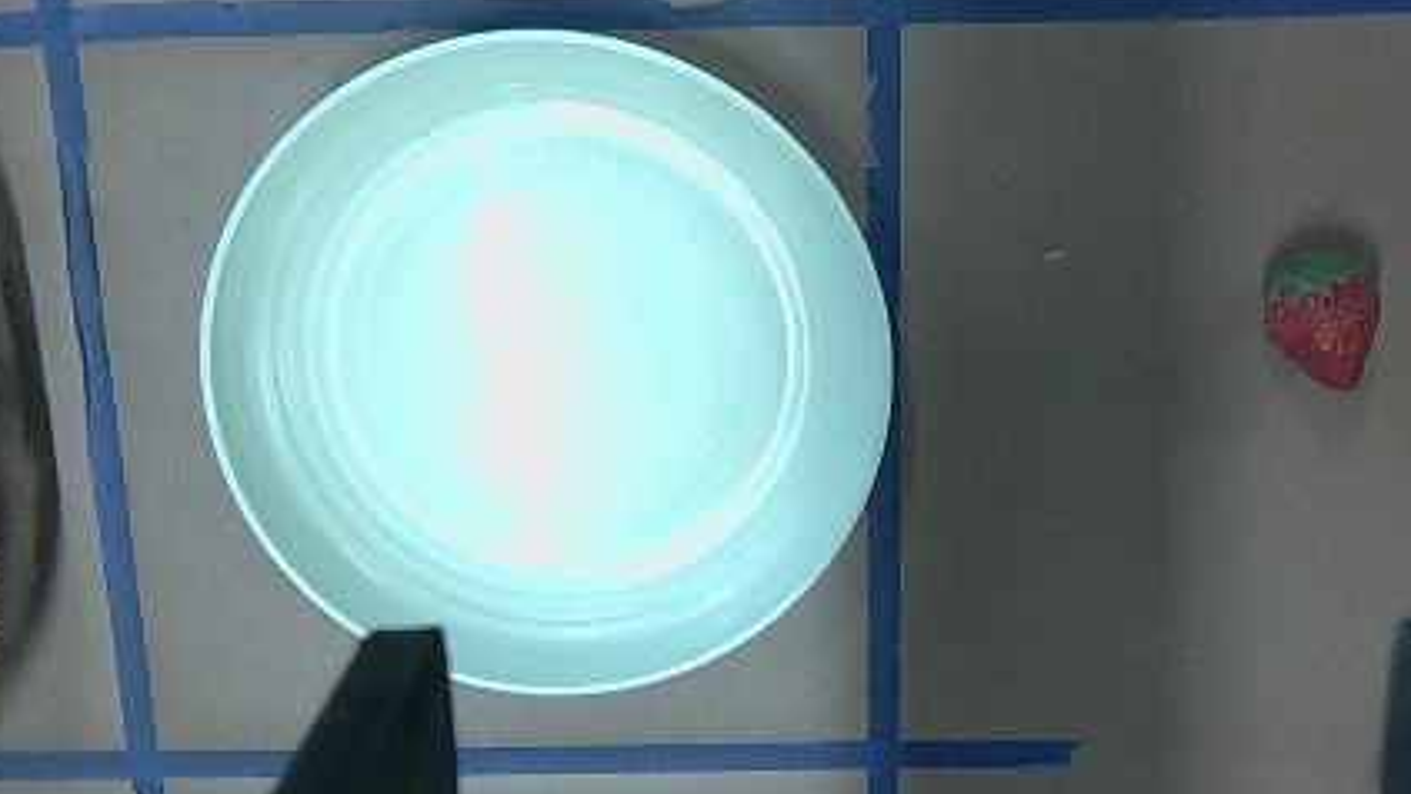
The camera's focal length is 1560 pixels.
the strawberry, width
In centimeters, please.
3.1
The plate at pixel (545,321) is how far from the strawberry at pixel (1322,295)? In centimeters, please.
22.4
